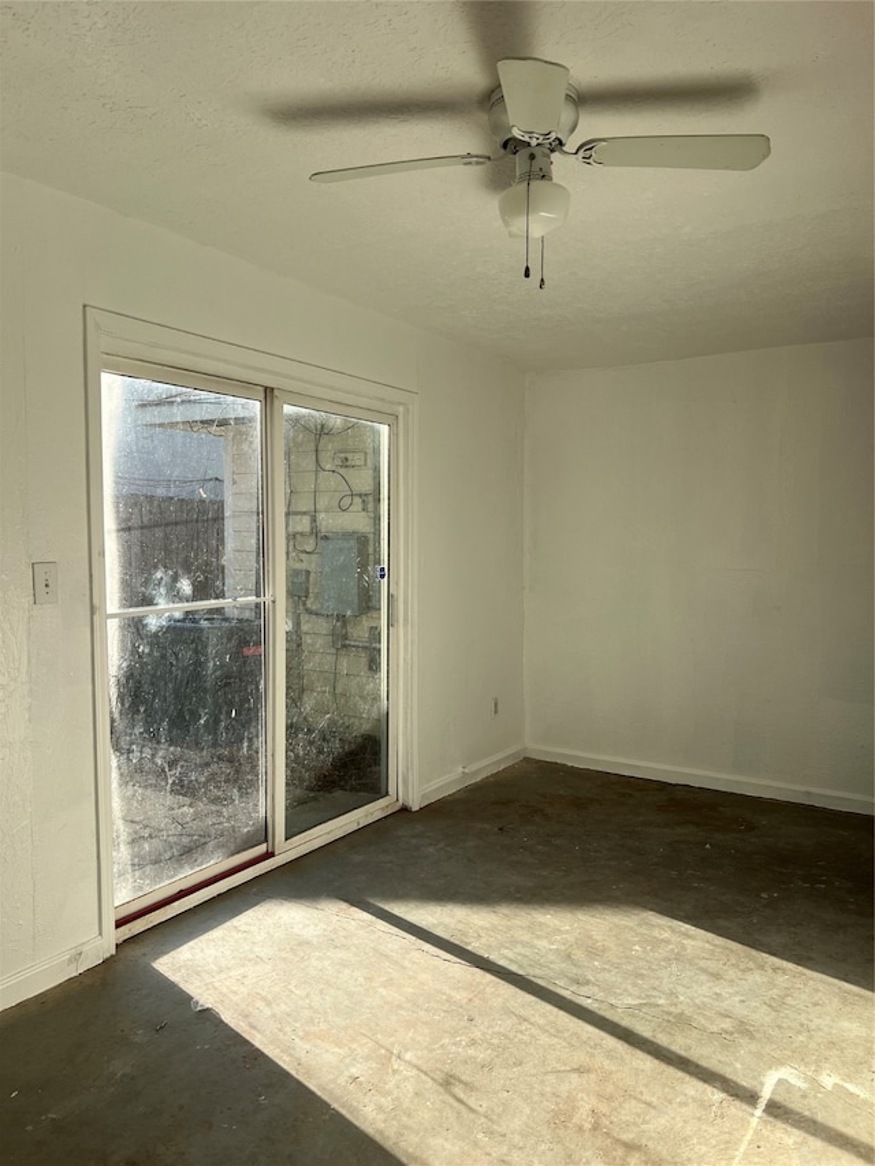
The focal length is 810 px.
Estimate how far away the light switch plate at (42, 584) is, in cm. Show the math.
Opposite edges: (44, 561), (45, 605)
True span: about 14.1 cm
Span in the image = sqrt((45 - 44)^2 + (605 - 561)^2) = 44 px
Distance = focal length * true span / span in the image = 810 * 14.1 / 44 = 259.6 cm
